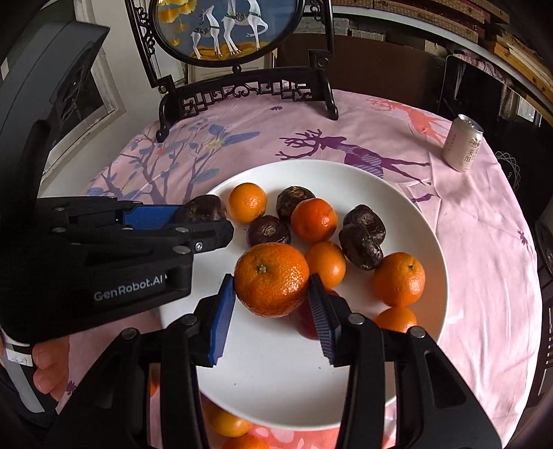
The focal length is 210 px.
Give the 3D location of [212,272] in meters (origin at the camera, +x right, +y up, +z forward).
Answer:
(-0.058, -0.045, 0.193)

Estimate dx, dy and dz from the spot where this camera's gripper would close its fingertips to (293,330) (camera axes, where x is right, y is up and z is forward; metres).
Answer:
(0.015, -0.049, 0.028)

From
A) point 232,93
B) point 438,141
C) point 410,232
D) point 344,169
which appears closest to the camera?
point 410,232

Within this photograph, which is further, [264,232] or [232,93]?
[232,93]

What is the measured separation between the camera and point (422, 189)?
0.750 feet

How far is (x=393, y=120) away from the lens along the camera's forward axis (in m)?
0.35

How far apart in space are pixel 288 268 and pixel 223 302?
0.122 feet

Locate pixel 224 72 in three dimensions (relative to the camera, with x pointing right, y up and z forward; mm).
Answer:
(-294, 924, 1015)

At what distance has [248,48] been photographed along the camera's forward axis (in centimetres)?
31.1

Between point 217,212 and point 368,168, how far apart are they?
0.22m

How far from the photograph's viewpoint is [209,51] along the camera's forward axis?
1.002 feet

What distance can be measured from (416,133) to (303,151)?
0.25m

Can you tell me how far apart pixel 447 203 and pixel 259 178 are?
24.2 cm

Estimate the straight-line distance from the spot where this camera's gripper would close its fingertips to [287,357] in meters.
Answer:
0.07

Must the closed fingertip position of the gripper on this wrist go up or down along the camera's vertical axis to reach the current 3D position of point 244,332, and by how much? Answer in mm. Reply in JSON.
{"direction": "down", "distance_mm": 52}

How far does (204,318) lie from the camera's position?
78 millimetres

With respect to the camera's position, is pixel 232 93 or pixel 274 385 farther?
pixel 232 93

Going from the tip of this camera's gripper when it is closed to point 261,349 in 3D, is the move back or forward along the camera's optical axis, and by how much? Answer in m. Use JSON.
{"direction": "forward", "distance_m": 0.021}

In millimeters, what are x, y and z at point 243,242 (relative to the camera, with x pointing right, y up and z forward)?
(-30, -17, 210)

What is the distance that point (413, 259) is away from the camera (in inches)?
5.53

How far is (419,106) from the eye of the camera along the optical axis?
70.5cm

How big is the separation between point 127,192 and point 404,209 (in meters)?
0.41

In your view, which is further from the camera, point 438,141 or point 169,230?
point 438,141

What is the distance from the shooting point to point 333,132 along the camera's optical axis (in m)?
0.33

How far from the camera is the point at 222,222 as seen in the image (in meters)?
0.13

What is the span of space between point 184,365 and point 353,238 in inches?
5.48

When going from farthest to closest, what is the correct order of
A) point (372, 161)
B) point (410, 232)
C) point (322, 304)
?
point (372, 161), point (410, 232), point (322, 304)
